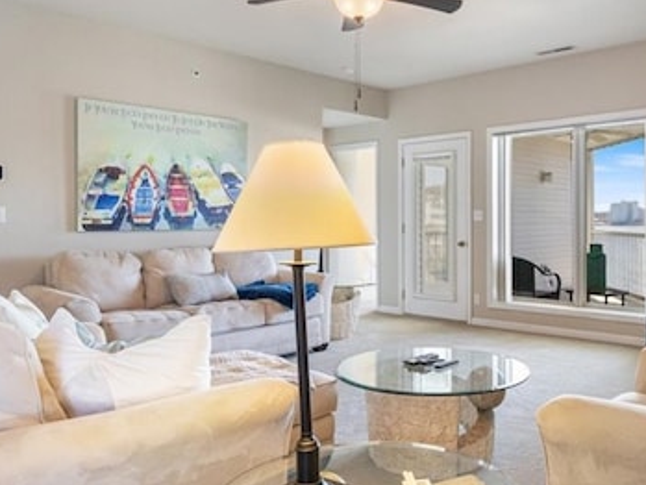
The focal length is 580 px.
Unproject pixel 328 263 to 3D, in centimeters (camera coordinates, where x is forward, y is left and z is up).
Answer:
(801, -11, -29)

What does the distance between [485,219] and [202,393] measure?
4820 mm

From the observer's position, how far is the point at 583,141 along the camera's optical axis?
5.19 meters

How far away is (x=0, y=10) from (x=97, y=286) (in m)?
1.99

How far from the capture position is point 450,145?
6229mm

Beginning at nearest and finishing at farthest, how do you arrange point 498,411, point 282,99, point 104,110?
point 498,411 < point 104,110 < point 282,99

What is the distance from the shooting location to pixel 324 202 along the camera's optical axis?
1227mm

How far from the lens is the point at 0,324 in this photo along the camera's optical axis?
1514 mm

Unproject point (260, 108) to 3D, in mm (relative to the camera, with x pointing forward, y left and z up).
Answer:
(5691, 581, 1302)

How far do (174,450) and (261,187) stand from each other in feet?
2.36

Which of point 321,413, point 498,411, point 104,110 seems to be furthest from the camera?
point 104,110

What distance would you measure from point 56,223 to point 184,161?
1114mm

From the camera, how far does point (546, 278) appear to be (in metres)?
5.76

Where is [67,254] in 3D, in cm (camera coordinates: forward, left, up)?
(439, 178, -8)

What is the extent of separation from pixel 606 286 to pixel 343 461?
4.64 metres

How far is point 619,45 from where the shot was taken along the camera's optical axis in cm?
478

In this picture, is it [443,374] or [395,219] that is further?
[395,219]

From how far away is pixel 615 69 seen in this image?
4.86 meters

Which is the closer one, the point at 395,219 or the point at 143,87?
the point at 143,87

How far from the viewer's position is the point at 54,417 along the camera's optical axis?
152 cm

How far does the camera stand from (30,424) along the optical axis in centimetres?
146

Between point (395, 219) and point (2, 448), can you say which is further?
point (395, 219)

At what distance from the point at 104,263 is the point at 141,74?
1598 mm
